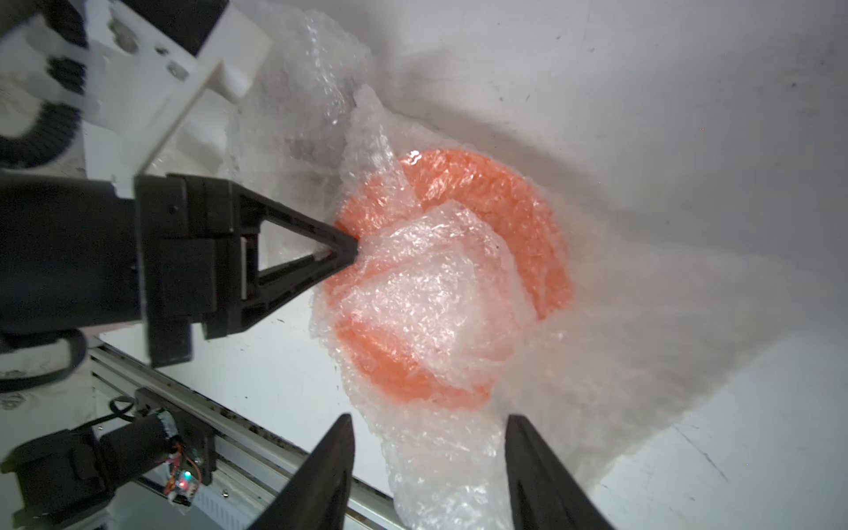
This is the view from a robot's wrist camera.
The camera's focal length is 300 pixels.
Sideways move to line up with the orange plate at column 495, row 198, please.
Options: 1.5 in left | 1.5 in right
1.5 in right
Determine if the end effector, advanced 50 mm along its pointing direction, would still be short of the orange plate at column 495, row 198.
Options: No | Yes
Yes
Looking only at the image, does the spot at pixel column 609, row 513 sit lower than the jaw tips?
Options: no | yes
yes
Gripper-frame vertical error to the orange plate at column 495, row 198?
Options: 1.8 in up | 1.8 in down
1.8 in up
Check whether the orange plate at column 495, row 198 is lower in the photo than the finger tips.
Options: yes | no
no
